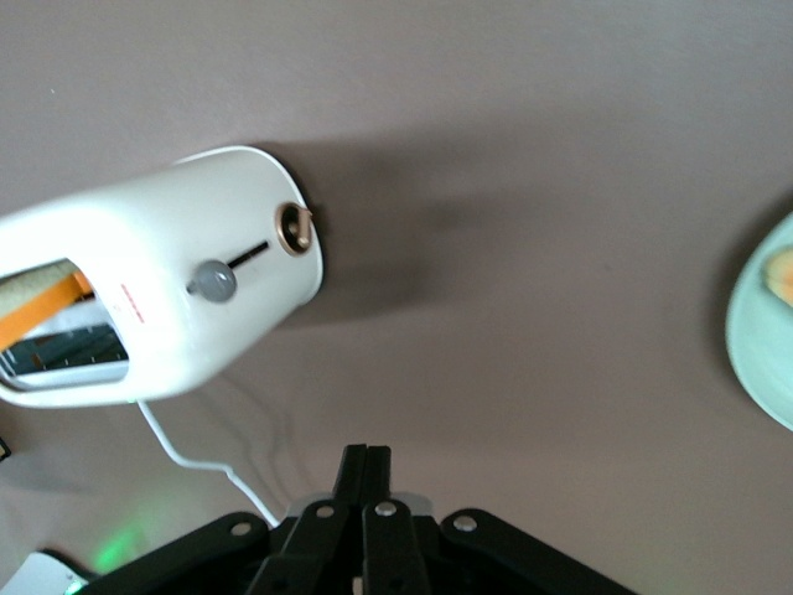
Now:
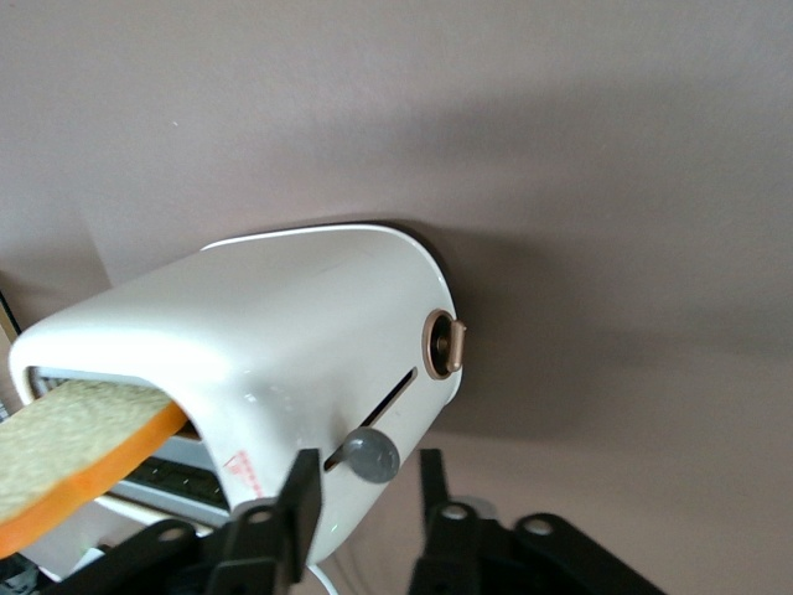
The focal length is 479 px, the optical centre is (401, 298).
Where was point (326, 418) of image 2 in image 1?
[181, 252]
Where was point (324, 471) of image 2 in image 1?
[186, 294]
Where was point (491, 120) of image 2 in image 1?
[307, 48]
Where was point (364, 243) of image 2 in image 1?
[224, 156]
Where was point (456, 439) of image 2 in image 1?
[337, 328]
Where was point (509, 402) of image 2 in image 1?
[368, 283]
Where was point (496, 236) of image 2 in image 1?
[329, 142]
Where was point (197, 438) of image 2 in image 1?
[94, 296]
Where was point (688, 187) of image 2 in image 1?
[447, 78]
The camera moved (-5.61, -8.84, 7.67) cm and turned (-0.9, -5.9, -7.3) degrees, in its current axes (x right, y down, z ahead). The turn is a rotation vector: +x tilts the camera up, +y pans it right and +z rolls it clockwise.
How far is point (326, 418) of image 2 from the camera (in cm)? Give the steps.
Match in image 1: (181, 252)
Lens distortion: small
Without the rotation = (181, 252) rotated by (0.9, 5.9, 7.3) degrees = (245, 223)
Shift in y = 223 - 418 = -195 px
Pixels from centre = 223 - 298 = -75 px
Depth = (focal length · move down - pixels from centre · move ahead) / shift = (479 · (-8.84) - (-75) · 7.67) / (-195) = (-4234.36 - (-575.25)) / (-195) = -3659.11 / (-195) = 18.8 cm
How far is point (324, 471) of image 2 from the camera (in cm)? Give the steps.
Match in image 1: (186, 294)
Lens distortion: small
Without the rotation = (186, 294) rotated by (0.9, 5.9, 7.3) degrees = (245, 264)
Shift in y = 264 - 471 = -207 px
Pixels from centre = 264 - 298 = -34 px
Depth = (focal length · move down - pixels from centre · move ahead) / shift = (479 · (-8.84) - (-34) · 7.67) / (-207) = (-4234.36 - (-260.78)) / (-207) = -3973.58 / (-207) = 19.2 cm
